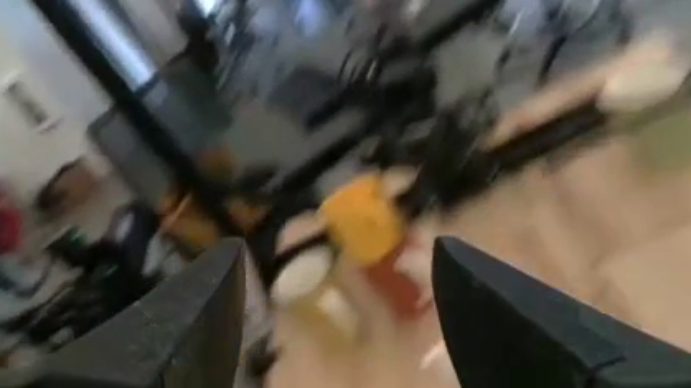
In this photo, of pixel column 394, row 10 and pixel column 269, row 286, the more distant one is pixel column 394, row 10.
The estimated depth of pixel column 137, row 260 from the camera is 98.6 centimetres.
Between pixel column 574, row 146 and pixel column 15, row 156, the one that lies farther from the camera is pixel column 15, row 156.
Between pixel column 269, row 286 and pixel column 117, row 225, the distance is 34.0 centimetres.
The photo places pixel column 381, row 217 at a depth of 66.0 centimetres.
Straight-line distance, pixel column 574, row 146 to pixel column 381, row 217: 35.9 centimetres.
